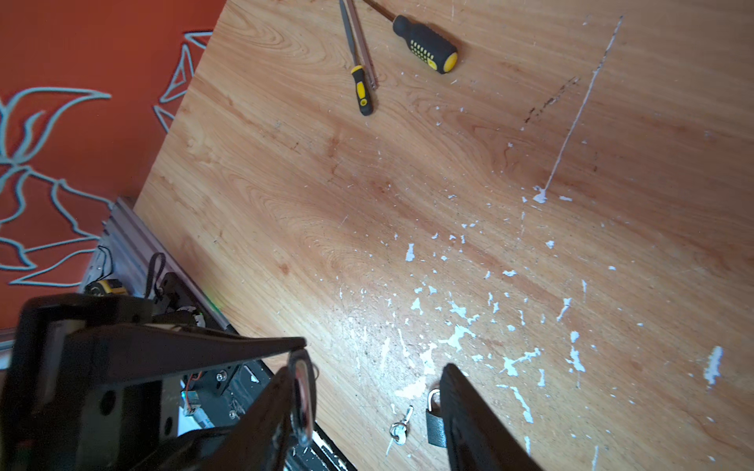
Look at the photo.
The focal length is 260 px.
How far does the hand have to reach forward to get level with the yellow-and-black screwdriver handle at (430, 46)?

To be level with the yellow-and-black screwdriver handle at (430, 46), the gripper must still advance 0.276 m.

How much lateral travel brings the tool tip in line with the padlock at (436, 440)?

Relative to the jaws, the side-to-side position of the padlock at (436, 440) is 0.070 m to the right.

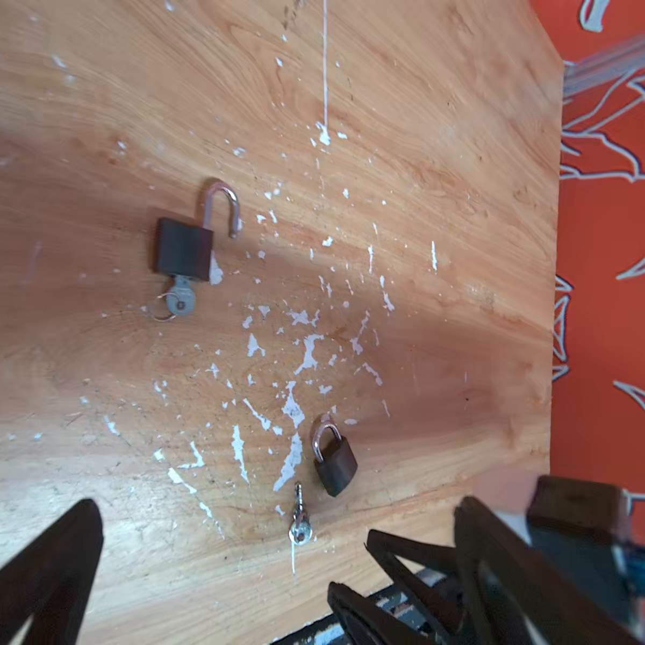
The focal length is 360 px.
How far does the hand have to reach forward to get level with the padlock at (336, 462)?

To be level with the padlock at (336, 462), the gripper must still advance 0.133 m.

How much lateral travel brings the tool tip in line with the padlock at (336, 462)?

Relative to the jaws, the side-to-side position of the padlock at (336, 462) is 0.049 m to the right.

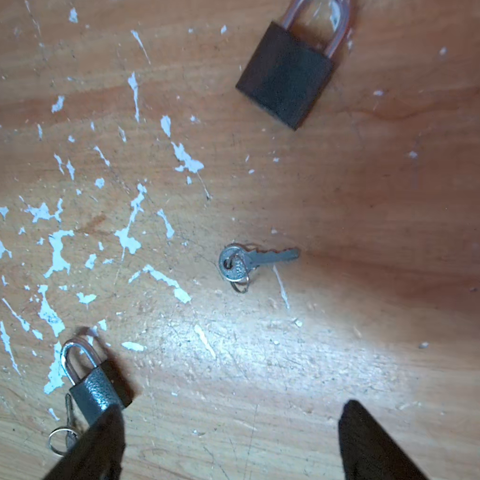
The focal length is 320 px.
How far does the hand have to reach forward to get level with the key at (240, 260)?

To be level with the key at (240, 260), the gripper must still advance 0.073 m.

How much lateral travel brings the tool tip in line with the padlock at (287, 72)?

Relative to the jaws, the side-to-side position of the padlock at (287, 72) is 0.023 m to the right.

